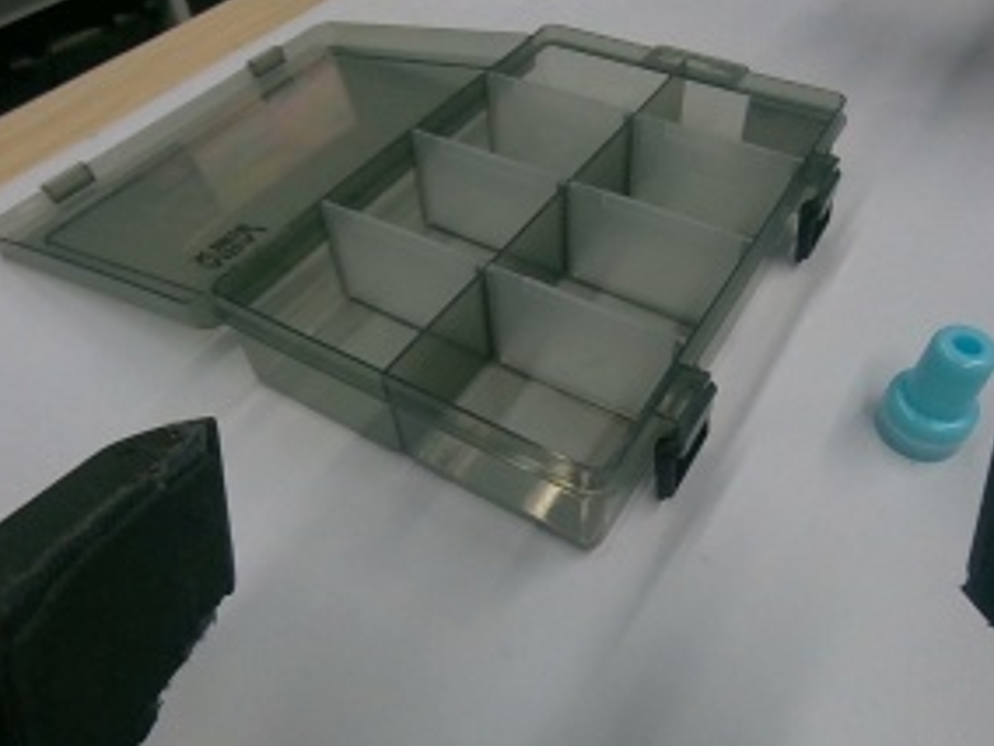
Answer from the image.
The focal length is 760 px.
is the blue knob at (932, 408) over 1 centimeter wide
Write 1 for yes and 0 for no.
1
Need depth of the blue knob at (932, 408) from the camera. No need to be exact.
Its depth is about 8 inches.
